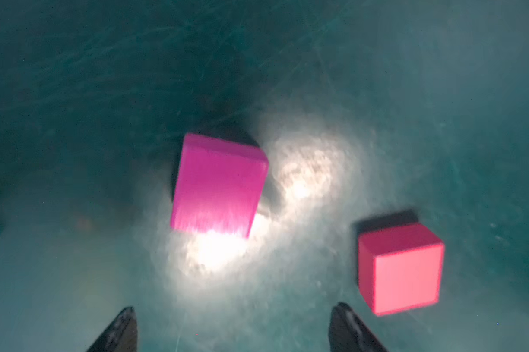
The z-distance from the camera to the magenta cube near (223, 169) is 94 mm.
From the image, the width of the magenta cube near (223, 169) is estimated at 28 mm.
